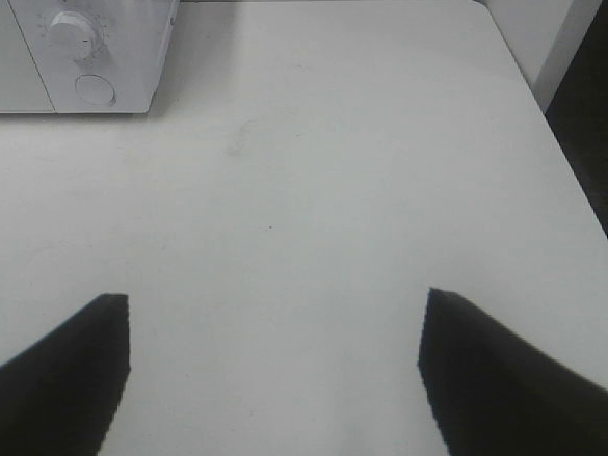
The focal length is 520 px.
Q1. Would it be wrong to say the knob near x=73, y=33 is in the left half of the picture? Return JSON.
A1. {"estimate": "no"}

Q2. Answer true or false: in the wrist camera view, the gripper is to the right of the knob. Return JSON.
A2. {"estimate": "true"}

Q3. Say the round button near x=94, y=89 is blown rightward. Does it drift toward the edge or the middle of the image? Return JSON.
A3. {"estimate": "the middle"}

